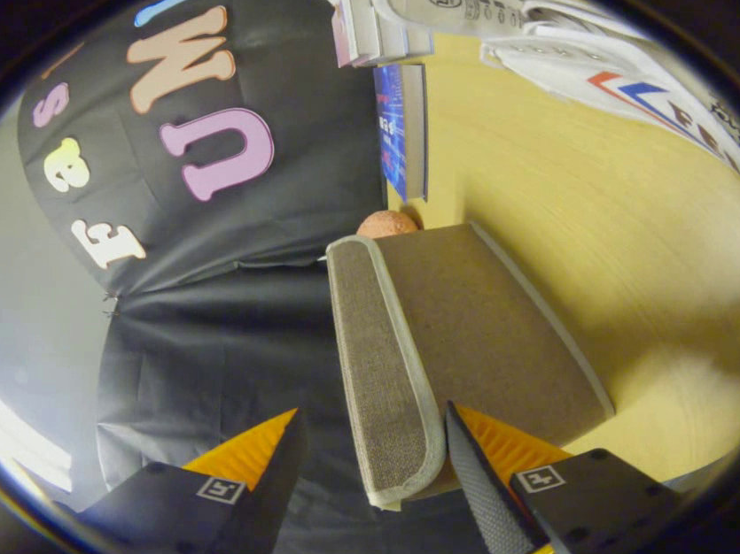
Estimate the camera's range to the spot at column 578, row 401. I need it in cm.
It's 14.0 centimeters away.
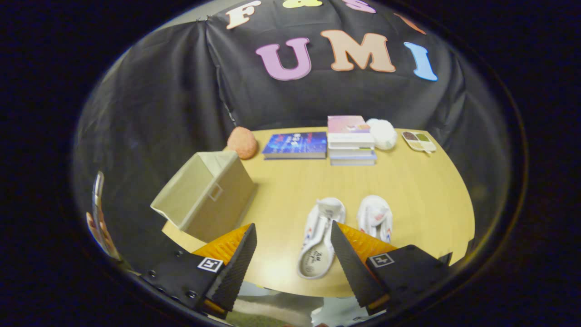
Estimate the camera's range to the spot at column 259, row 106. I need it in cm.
It's 86.9 centimeters away.
